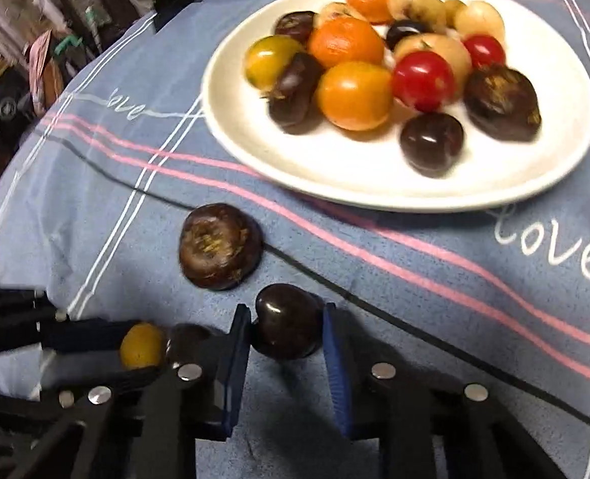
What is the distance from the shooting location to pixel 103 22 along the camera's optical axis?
1.079 metres

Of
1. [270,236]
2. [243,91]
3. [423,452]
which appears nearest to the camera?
[423,452]

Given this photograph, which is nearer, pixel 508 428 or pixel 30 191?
pixel 508 428

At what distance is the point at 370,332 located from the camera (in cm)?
12.1

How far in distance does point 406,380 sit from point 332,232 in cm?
8.5

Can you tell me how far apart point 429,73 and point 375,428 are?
13.3 cm

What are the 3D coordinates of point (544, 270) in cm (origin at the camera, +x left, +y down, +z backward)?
(-11.3, 1.4, -10.6)

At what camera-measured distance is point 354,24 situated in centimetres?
14.5

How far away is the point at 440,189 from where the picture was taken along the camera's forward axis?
0.424ft

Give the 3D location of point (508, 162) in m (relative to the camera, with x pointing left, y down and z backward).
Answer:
(-0.106, -0.038, -0.124)

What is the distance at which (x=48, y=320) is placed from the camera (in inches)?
4.55

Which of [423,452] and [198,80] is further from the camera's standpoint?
[198,80]

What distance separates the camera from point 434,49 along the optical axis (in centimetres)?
13.2

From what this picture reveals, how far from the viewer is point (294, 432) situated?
112mm

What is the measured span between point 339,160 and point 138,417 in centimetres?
14.2

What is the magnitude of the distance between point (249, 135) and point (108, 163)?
0.156 metres

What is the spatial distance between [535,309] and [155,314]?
190 millimetres

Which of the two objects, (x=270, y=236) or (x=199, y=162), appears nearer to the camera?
(x=270, y=236)

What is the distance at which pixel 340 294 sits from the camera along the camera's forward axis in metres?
0.132

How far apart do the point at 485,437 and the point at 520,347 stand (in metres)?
0.065

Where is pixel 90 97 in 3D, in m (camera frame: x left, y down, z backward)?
(0.273, -0.189, -0.315)

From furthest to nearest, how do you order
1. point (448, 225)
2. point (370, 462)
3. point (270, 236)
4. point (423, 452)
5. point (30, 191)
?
1. point (30, 191)
2. point (270, 236)
3. point (448, 225)
4. point (370, 462)
5. point (423, 452)

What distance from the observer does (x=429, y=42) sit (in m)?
0.136
